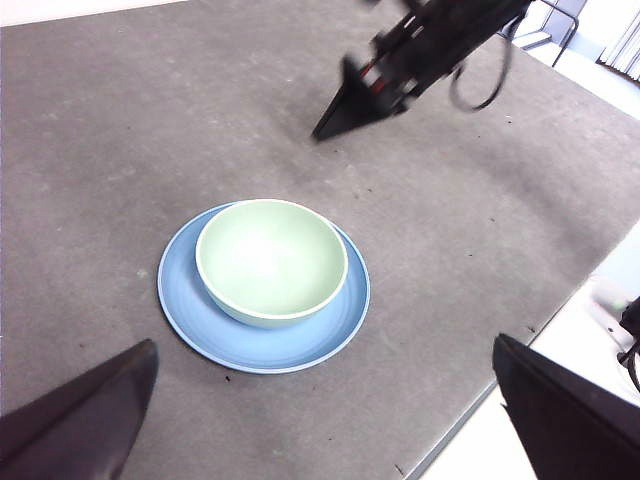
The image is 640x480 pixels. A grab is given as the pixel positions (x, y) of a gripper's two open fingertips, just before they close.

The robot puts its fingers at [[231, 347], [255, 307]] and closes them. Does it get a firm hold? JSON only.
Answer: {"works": true}

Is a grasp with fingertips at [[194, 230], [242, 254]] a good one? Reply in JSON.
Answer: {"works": true}

